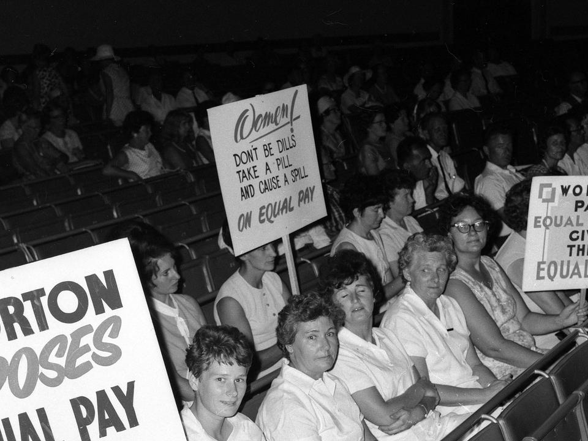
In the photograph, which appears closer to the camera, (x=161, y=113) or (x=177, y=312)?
(x=177, y=312)

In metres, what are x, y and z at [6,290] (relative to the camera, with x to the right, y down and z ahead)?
(-0.82, 0.20, 2.21)

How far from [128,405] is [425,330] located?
1.59m

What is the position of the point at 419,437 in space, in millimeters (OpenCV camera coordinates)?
(531, 915, 3203)

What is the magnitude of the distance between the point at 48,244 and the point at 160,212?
1042 mm

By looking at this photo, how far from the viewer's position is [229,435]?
104 inches

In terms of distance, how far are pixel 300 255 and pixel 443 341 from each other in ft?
5.80

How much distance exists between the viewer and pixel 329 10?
682 inches

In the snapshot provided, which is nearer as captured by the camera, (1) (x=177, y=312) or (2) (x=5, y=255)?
(1) (x=177, y=312)

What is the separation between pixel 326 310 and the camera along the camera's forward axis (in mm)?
3013

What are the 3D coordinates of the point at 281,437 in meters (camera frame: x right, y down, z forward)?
(-0.04, 0.77, 2.72)

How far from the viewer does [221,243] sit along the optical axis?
5.19 meters

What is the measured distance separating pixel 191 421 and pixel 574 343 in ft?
7.18

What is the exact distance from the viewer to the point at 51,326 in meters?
2.27

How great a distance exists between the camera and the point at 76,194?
708 centimetres

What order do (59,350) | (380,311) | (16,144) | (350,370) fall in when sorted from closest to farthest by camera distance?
1. (59,350)
2. (350,370)
3. (380,311)
4. (16,144)

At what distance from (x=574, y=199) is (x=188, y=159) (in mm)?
5046

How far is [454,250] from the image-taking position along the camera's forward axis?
3.84m

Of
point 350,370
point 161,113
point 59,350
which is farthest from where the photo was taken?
point 161,113

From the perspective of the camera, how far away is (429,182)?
6781 millimetres

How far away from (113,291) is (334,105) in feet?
22.5

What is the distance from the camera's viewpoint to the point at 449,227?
4046 millimetres
